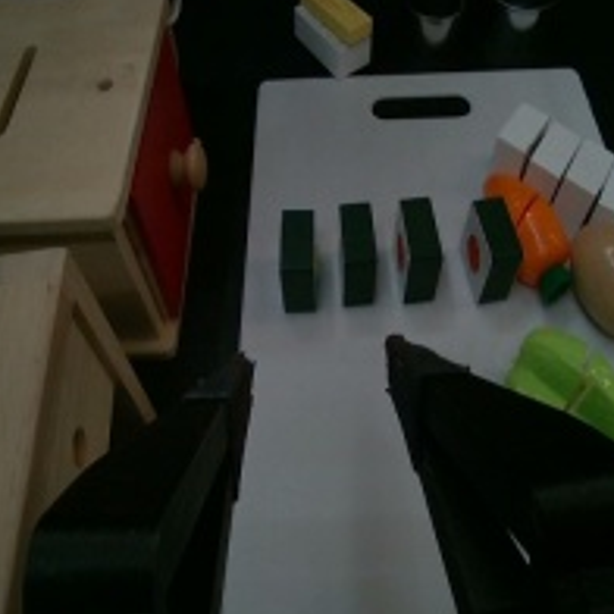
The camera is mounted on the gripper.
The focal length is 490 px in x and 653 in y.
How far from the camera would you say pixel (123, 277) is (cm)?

26.6 cm

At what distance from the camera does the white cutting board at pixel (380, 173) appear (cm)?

37.8 cm

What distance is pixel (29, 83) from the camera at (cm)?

27.3 cm

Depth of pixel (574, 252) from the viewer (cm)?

30.6 cm

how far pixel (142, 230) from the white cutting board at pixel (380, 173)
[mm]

190 mm

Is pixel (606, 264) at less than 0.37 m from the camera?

yes

